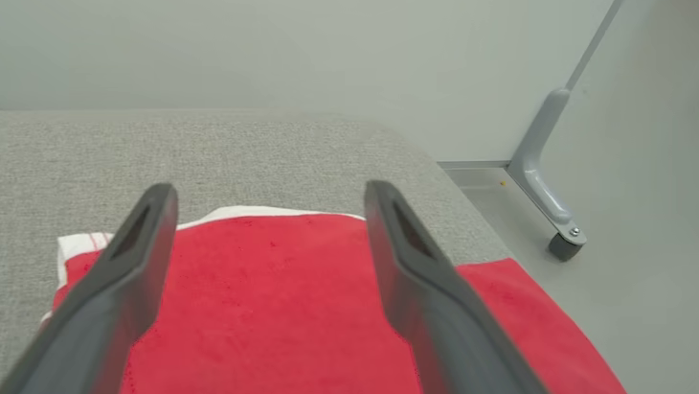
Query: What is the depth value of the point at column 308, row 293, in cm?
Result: 22.2 cm
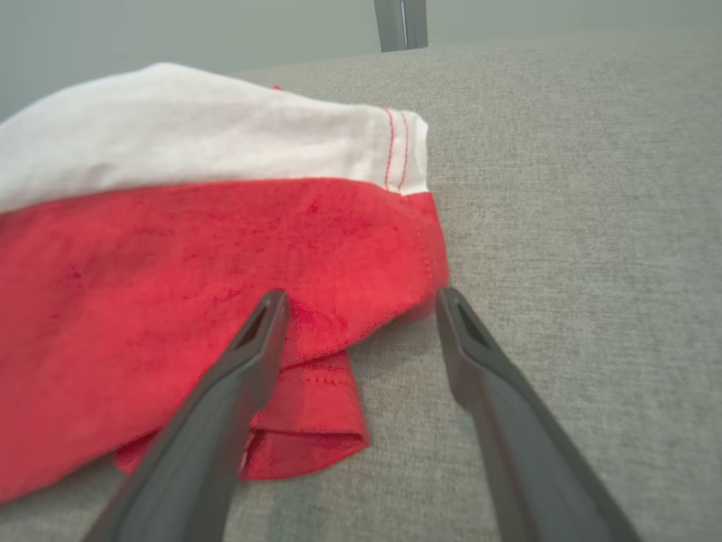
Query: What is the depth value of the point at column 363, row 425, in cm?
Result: 10.6 cm
